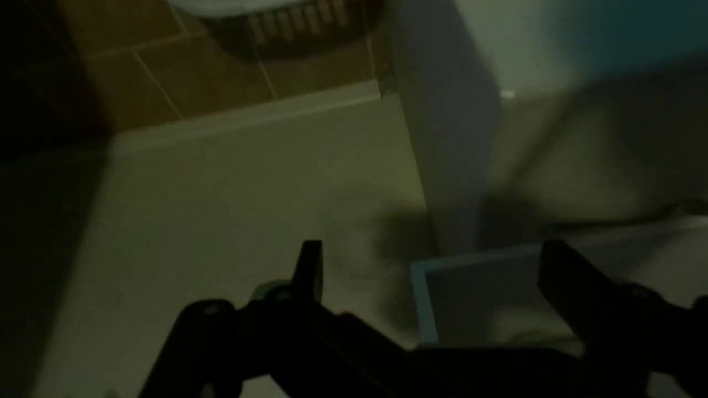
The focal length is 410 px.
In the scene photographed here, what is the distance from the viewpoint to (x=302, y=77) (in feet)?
3.81

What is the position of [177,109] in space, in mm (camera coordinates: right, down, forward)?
(-528, -269, 1195)

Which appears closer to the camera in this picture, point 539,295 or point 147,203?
point 539,295

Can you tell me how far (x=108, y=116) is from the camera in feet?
3.90

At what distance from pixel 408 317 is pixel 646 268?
420 mm

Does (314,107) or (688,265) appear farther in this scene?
(314,107)

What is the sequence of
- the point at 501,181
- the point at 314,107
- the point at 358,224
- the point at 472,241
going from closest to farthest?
the point at 501,181
the point at 472,241
the point at 358,224
the point at 314,107

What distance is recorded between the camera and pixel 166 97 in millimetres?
1160

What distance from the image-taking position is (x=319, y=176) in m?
1.02

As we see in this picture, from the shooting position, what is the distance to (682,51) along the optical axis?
9.72 inches

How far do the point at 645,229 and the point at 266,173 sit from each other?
83.0 cm

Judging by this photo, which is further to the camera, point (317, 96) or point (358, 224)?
point (317, 96)

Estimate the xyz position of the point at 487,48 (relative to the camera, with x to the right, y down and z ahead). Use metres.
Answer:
(0.091, -0.106, 0.282)

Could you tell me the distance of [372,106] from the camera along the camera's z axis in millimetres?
1118

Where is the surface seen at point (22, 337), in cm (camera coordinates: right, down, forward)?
(-72.8, 29.8, 88.6)

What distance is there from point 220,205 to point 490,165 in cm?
82.7

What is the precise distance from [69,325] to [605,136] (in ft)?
3.44

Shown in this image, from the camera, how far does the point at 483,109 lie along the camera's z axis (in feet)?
0.99

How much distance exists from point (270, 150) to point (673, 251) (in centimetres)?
88.6

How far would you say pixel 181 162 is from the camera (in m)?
1.12

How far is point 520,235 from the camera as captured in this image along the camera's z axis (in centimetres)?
40.3

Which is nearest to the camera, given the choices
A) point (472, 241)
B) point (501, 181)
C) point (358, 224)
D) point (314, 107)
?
point (501, 181)

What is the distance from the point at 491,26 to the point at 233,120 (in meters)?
0.99
